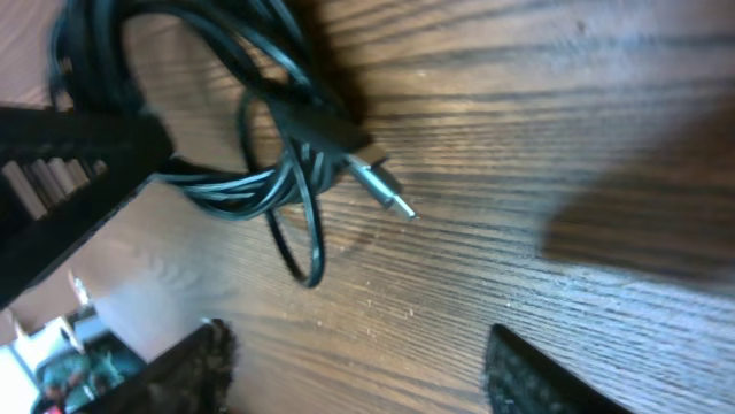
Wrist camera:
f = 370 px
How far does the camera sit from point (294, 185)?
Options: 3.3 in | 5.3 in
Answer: 5.3 in
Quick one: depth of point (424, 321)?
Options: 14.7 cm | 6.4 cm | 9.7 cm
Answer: 14.7 cm
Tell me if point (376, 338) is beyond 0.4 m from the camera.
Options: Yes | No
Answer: No
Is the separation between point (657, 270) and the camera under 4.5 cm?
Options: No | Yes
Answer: No
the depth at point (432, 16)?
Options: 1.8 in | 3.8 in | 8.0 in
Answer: 3.8 in
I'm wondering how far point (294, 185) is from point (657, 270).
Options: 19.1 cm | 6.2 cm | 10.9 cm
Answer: 10.9 cm
